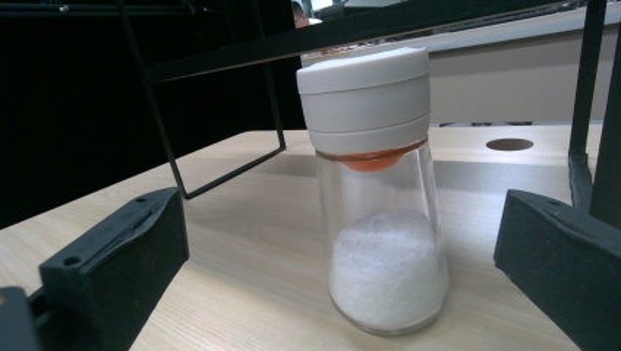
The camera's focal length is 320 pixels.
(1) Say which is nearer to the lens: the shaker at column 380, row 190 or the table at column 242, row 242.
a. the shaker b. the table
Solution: a
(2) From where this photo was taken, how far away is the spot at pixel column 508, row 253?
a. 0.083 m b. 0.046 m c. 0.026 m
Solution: a
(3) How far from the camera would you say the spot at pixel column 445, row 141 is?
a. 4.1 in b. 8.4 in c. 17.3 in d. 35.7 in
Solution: c
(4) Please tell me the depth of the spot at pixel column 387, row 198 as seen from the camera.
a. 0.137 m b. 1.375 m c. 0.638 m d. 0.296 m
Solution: a
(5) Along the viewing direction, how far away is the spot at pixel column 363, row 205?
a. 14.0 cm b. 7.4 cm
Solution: a
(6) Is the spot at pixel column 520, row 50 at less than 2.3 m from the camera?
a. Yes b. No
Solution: a
